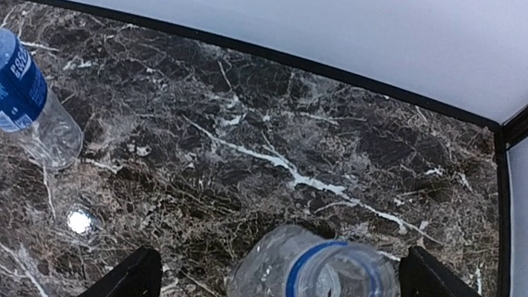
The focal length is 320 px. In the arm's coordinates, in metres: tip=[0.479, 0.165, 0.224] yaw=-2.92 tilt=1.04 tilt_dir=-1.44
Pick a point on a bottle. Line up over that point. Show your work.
Bottle: pixel (29, 114)
Spot straight below the gripper: (248, 284)
Error right in the image ≈ -0.200 m
Error up in the image ≈ 0.103 m
Image right, in the arm's axes = (cos(yaw), sin(yaw)) = (cos(-2.92), sin(-2.92)) = (-0.976, -0.220)
Image up, in the arm's axes = (-sin(yaw), cos(yaw)) = (0.220, -0.976)
Move = error right × image right + error up × image up = -0.200 × (-0.976, -0.220) + 0.103 × (0.220, -0.976) = (0.218, -0.057) m
Goal = tip + move = (0.479, 0.165) + (0.218, -0.057) = (0.697, 0.108) m
Distance to move = √(0.218² + (-0.057)²) = 0.225 m
Lined up to begin with (within 0.02 m)? 0.225 ≥ 0.02, so no
